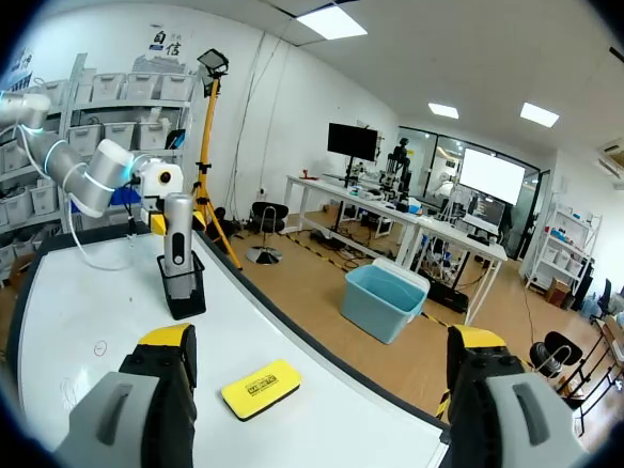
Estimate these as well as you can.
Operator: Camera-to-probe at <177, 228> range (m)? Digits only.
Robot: 0.30
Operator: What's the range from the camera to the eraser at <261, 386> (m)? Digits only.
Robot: 0.24
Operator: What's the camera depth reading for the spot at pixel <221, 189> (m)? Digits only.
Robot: 2.56
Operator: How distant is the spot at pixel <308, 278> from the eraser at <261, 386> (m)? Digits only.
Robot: 1.78
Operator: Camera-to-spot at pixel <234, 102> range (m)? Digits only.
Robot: 2.20
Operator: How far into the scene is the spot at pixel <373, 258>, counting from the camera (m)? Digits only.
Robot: 2.64
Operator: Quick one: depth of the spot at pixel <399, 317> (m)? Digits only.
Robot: 1.23
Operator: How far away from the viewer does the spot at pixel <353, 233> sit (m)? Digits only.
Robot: 3.40
